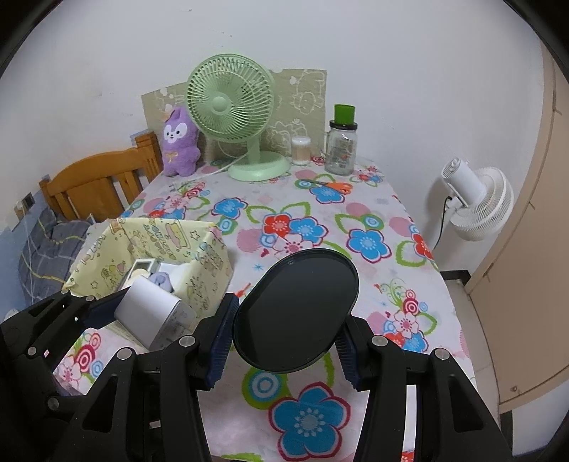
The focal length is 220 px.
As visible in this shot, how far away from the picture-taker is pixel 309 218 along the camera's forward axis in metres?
0.422

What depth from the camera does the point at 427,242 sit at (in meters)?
0.888

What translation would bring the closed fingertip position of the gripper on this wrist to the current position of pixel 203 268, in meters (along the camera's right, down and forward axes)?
(-0.088, -0.009, 0.099)

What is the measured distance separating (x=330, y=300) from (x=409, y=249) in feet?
1.069

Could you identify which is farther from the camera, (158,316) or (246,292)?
(246,292)

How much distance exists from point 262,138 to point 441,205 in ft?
2.517

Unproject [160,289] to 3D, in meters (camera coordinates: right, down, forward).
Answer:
(-0.078, 0.030, 0.123)

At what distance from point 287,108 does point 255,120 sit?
0.223m

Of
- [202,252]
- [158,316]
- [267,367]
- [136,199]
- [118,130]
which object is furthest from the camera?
[118,130]

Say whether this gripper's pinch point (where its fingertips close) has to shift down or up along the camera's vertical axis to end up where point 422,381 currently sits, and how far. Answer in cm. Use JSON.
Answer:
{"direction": "down", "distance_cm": 1.8}

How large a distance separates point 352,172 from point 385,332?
1.468ft

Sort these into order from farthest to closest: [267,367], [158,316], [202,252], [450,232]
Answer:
[450,232] > [202,252] > [158,316] > [267,367]

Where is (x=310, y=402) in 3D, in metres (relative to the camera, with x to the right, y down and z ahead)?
(0.031, 0.173, 0.191)

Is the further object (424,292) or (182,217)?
(182,217)

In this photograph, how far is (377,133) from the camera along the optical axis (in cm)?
59.5

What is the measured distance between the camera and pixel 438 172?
653 millimetres

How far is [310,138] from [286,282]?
62.6 cm

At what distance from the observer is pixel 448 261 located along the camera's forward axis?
101.3 cm

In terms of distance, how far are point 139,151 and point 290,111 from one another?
534 mm

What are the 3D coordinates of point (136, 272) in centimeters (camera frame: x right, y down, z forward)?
(-22.0, 4.4, 27.4)

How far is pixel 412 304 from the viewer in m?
0.271

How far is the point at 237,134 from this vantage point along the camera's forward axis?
1.453 feet

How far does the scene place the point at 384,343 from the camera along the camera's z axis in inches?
2.91

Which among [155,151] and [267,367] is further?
[155,151]

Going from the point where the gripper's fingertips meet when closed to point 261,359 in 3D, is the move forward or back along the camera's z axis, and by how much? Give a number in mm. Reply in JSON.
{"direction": "back", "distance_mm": 42}

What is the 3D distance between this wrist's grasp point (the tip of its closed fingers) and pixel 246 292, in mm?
184

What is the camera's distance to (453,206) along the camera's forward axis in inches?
22.40
